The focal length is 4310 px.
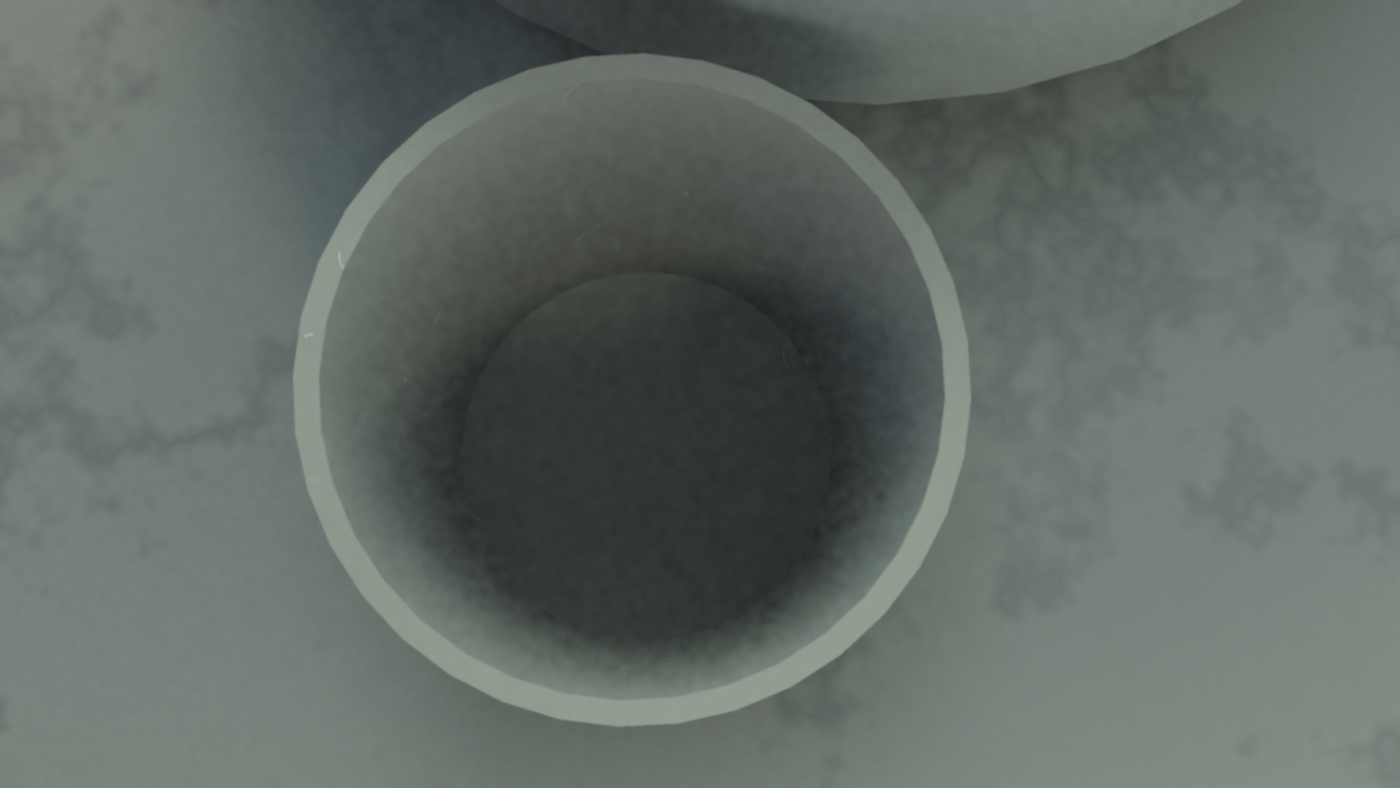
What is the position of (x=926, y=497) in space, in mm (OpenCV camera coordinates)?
(26, 12, 496)

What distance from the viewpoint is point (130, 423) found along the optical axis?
0.57 metres

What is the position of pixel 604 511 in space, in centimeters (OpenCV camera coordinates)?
(-1.3, 1.6, 56.9)

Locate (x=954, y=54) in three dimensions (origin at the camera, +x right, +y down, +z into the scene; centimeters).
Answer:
(3.2, -4.3, 54.6)

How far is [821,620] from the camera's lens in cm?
50.6

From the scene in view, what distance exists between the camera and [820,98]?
0.58m

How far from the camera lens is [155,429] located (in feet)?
1.89

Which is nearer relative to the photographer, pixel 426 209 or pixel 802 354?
pixel 426 209

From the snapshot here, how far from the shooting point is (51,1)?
58.2cm

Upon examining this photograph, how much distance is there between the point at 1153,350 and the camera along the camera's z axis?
57.5cm

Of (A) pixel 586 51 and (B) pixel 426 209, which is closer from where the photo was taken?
(B) pixel 426 209

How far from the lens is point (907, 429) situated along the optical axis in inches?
20.39

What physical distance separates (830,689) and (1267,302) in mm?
78

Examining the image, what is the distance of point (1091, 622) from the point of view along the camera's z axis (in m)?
0.57

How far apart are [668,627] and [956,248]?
6.4 centimetres

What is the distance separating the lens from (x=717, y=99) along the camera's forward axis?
0.51 metres

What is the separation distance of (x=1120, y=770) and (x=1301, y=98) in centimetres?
9.3

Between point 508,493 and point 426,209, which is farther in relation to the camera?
point 508,493

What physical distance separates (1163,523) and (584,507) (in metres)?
0.08

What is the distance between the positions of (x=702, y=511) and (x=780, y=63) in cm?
6.1

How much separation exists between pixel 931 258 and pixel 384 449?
7.5cm
